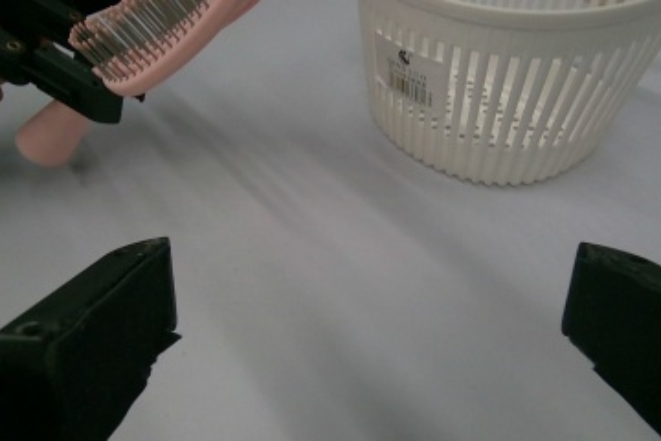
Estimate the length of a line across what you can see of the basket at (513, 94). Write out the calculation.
True span ≈ 13.3 cm
Edges: (368, 92), (630, 92)
Span in the image = 630 - 368 = 262 px
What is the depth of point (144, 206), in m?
0.254
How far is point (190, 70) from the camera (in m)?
0.352
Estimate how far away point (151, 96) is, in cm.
33.3
